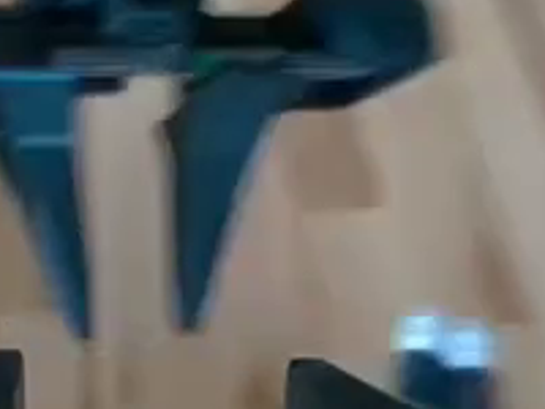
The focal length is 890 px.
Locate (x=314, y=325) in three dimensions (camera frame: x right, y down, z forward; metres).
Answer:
(0.016, 0.051, 0.383)

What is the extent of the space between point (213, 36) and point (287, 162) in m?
0.179

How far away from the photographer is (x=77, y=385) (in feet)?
1.165

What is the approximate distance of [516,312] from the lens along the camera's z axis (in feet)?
1.296

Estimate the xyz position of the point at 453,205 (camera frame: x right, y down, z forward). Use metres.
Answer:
(0.079, 0.001, 0.427)

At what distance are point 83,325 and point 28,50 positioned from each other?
7.9cm

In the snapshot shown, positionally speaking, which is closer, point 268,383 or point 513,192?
point 268,383

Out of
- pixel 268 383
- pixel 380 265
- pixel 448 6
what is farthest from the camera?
pixel 448 6

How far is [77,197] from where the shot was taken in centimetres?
24.5

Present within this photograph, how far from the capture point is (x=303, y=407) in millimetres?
100

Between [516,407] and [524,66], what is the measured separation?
192mm

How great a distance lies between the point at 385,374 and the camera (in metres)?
0.372

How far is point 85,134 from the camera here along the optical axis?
0.438 m

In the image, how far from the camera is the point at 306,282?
1.298ft

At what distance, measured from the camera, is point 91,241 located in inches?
15.72

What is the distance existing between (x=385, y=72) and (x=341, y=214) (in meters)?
0.147

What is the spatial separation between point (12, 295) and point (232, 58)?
177mm

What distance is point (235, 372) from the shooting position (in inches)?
14.43

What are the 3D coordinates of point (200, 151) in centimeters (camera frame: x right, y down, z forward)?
(-2.2, -1.5, 25.9)

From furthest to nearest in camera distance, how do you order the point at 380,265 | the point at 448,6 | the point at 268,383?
1. the point at 448,6
2. the point at 380,265
3. the point at 268,383

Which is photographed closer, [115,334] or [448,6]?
[115,334]

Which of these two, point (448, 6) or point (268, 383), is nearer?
point (268, 383)
